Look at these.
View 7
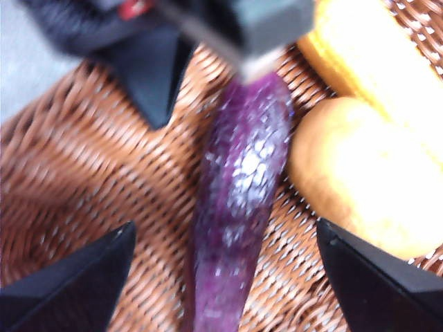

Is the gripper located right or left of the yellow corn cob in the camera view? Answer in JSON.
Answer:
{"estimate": "left"}
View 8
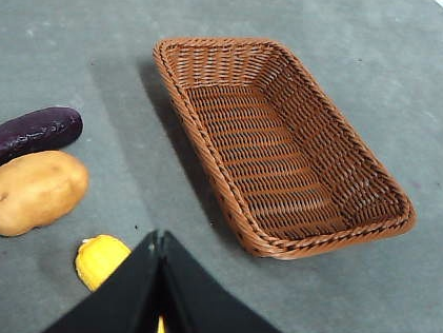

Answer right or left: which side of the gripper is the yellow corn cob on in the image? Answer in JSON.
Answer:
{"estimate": "left"}
